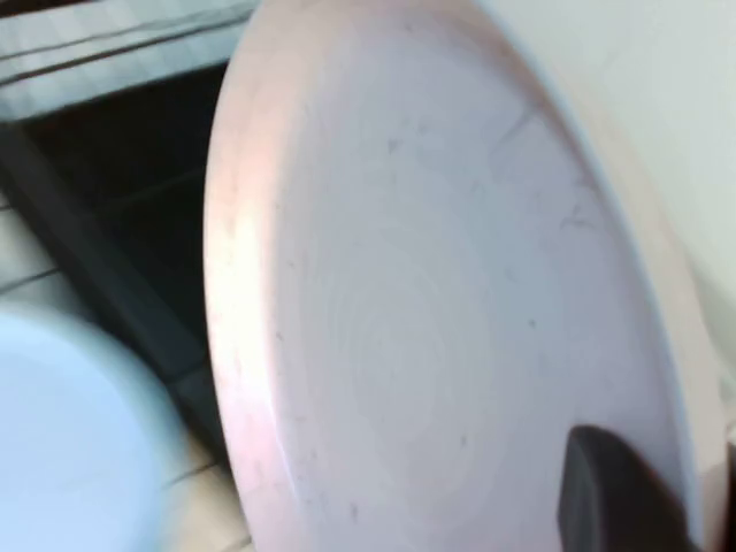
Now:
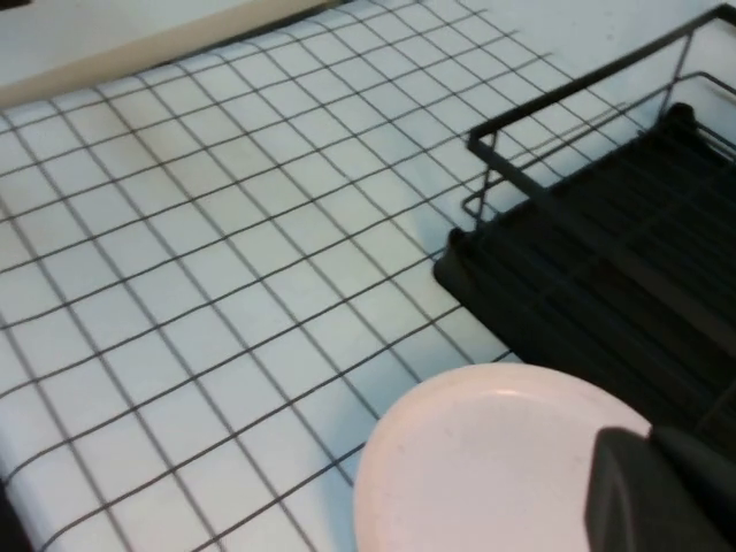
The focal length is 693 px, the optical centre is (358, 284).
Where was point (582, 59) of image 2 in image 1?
out of view
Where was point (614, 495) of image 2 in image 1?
on the gripper
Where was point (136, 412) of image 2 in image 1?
out of view
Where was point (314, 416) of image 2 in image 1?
out of view
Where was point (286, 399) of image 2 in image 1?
out of view
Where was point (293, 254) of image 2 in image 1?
out of view
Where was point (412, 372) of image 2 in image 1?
out of view
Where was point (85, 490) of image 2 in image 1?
out of view
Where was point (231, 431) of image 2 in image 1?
out of view
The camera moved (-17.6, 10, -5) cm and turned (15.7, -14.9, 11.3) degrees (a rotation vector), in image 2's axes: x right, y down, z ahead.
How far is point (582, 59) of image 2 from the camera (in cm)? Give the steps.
Same point in image 1: out of view, so can't triangulate
Estimated depth: about 66.5 cm
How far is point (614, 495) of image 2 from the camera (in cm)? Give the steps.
Same point in image 1: it moves with the camera, so can't triangulate
Estimated depth: about 10.0 cm
